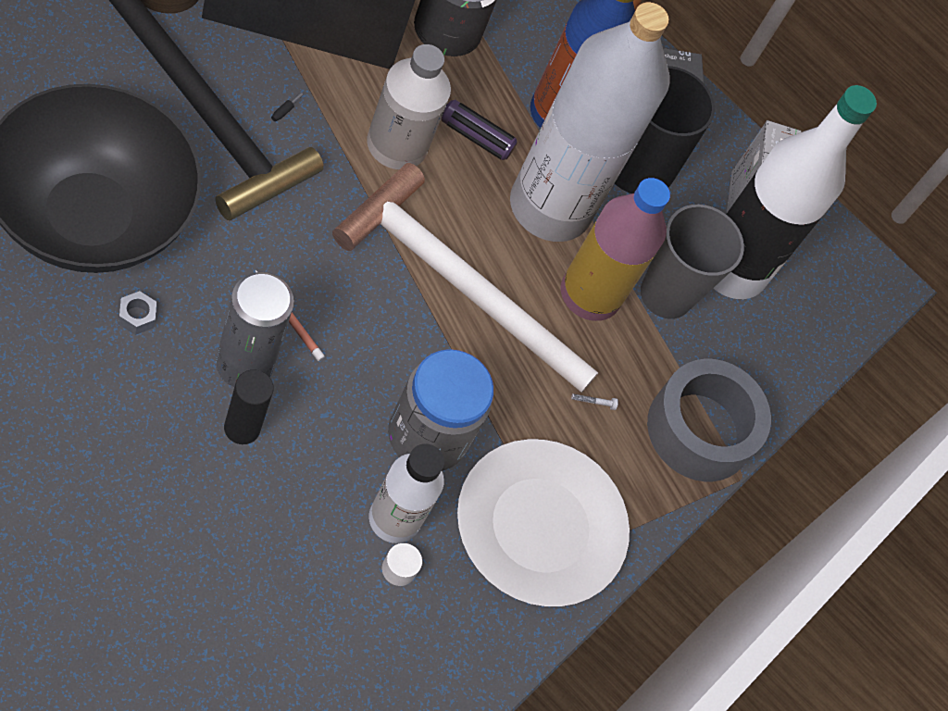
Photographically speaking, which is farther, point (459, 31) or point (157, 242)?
point (459, 31)

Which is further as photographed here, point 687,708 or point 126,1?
point 126,1

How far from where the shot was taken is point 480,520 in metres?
1.558

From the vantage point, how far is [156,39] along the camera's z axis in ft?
5.551

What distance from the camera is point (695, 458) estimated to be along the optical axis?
5.274 feet

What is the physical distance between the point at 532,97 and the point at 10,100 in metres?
0.527

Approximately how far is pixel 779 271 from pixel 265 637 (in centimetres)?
66.8

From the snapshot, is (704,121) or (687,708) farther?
(704,121)

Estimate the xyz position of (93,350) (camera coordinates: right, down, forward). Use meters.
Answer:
(-0.344, -0.005, 1.554)

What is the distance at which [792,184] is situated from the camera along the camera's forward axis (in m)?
1.582

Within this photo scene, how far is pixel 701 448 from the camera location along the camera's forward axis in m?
1.603

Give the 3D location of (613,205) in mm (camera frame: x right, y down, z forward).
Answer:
(129, -138, 1583)

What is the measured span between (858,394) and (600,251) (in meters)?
1.250

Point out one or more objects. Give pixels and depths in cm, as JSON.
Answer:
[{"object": "bottle", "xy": [409, 108], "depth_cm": 163.0}]

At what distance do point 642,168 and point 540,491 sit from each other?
0.363 m

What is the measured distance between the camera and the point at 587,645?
2434 millimetres

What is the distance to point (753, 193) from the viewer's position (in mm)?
1633

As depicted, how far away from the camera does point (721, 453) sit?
160.7 centimetres
